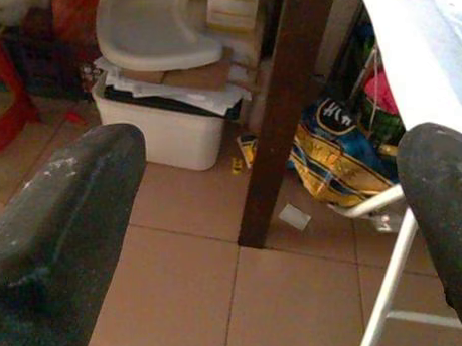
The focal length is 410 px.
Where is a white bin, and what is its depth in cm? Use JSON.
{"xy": [182, 139], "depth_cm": 97.2}
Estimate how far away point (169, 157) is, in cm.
102.8
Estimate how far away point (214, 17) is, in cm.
104.4
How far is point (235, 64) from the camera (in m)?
0.995
